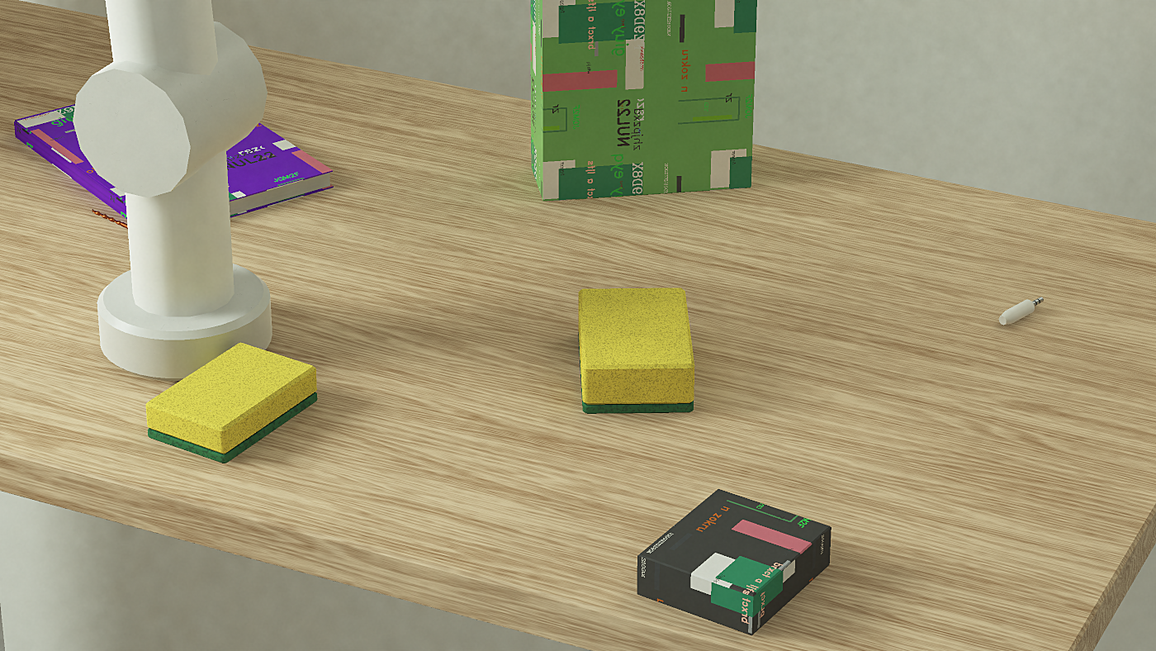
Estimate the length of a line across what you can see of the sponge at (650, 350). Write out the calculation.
Physical size ~ 6.9 cm
Edges: (579, 351), (692, 350)
Size in the image = sqrt((692 - 579)**2 + (351 - 350)**2) = 113 px
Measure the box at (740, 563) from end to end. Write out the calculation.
Physical size ~ 8.4 cm
Edges: (660, 536), (805, 585)
Size in the image = sqrt((805 - 660)**2 + (585 - 536)**2) = 153 px
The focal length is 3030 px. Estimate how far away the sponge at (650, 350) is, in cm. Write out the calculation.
Depth = focal length * physical size / size in the image = 3030 * 6.9 / 113 = 185.0 cm
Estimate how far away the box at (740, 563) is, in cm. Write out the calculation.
Depth = focal length * physical size / size in the image = 3030 * 8.4 / 153 = 166.4 cm
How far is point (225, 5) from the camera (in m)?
2.59
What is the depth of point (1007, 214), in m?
2.09
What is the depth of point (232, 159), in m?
2.14
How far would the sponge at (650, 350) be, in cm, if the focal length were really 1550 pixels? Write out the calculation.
Depth = focal length * physical size / size in the image = 1550 * 6.9 / 113 = 94.6 cm
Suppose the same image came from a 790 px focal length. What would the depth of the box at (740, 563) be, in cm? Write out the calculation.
Depth = focal length * physical size / size in the image = 790 * 8.4 / 153 = 43.4 cm
